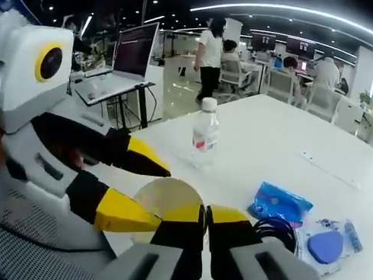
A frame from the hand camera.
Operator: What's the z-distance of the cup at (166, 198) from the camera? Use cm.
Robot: 14.1 cm
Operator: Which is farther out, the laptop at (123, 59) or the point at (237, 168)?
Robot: the laptop at (123, 59)
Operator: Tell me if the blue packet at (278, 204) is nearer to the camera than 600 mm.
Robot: yes
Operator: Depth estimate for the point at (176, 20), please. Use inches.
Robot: 194.6 in
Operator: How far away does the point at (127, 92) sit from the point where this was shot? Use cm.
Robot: 54.6 cm
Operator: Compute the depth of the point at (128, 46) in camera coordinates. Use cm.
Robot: 63.8 cm
